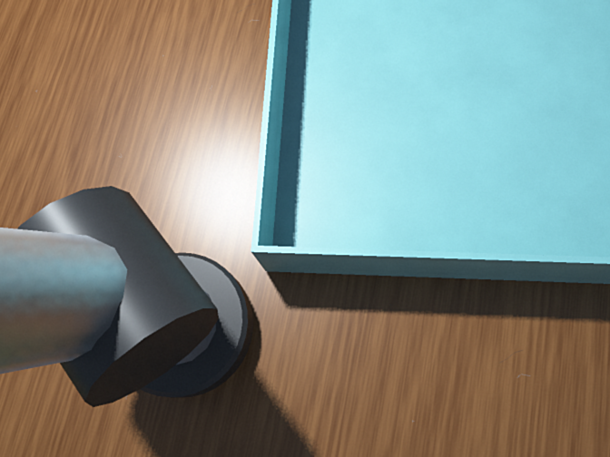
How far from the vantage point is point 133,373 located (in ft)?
1.24

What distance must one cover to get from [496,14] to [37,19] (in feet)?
1.63

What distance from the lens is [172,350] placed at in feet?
1.29

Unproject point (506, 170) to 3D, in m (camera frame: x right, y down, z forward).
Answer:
(0.191, -0.055, 0.566)

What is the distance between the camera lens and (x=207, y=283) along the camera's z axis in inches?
20.96

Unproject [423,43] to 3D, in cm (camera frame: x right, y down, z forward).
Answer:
(12.1, -19.0, 61.3)

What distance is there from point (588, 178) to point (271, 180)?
0.29 meters

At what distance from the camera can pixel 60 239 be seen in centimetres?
32.8

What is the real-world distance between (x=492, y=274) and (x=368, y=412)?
0.530 ft

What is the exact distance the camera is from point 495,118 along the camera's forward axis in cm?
58.2

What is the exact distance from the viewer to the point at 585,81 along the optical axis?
584 mm

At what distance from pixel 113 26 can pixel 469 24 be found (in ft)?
1.25

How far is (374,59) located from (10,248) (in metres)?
0.43

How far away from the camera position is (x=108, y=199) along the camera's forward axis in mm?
385

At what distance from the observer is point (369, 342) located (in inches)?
21.19

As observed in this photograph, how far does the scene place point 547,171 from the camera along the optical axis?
1.843ft

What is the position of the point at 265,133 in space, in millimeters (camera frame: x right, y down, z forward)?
(-34, -82, 522)

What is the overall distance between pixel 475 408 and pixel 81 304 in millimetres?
349
